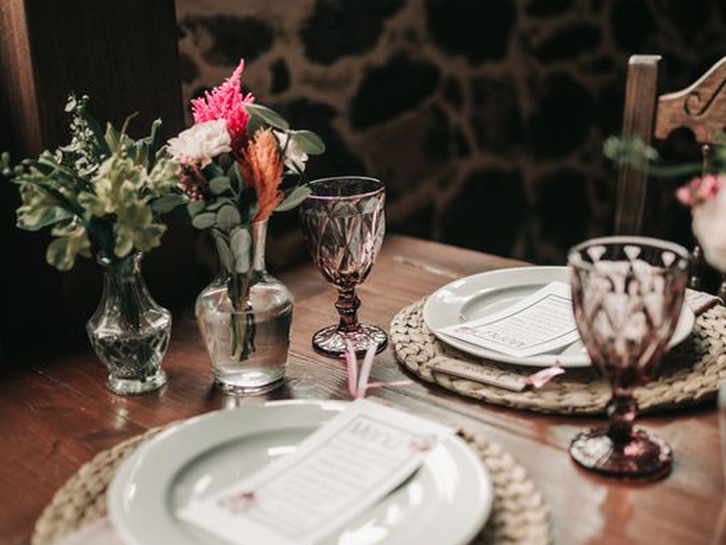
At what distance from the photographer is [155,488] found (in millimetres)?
766

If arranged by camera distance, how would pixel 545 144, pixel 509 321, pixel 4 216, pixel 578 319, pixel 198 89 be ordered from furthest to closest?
pixel 545 144 → pixel 198 89 → pixel 4 216 → pixel 509 321 → pixel 578 319

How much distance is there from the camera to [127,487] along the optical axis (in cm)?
76

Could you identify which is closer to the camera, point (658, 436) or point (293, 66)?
point (658, 436)

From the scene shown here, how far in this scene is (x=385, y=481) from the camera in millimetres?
777

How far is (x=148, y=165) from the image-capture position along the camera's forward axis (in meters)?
1.02

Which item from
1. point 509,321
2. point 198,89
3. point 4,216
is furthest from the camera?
point 198,89

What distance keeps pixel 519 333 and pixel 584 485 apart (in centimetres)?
29

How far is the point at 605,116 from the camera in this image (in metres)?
2.94

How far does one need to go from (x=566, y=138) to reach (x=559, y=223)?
0.29 m

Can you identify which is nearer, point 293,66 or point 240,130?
point 240,130

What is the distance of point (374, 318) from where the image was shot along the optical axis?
1.23 metres

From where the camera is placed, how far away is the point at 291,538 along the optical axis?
27.7 inches

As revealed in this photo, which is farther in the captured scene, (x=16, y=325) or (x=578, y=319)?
(x=16, y=325)

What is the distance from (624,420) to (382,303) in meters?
0.49

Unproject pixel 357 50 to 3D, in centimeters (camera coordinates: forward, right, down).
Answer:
(228, -1, -58)

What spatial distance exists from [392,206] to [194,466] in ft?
5.70

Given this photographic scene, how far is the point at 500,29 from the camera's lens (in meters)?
2.72

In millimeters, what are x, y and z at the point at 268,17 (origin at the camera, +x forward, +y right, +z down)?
(2006, -218, -586)

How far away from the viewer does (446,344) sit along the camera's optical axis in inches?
43.4

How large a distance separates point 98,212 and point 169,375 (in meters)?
0.25

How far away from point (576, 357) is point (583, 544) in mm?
313

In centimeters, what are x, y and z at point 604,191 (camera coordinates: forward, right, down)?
(300, 81, -27)
